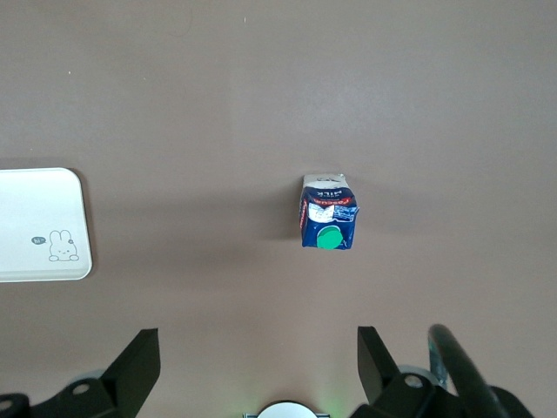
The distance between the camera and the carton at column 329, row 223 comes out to seventeen inches.
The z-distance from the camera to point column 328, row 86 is twenty-three inches.
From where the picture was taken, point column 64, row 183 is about twenty-five inches away.
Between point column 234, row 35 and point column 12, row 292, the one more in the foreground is point column 234, row 35.
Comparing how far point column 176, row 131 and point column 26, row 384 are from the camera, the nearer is point column 176, row 131.
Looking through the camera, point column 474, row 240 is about twenty-five inches away.
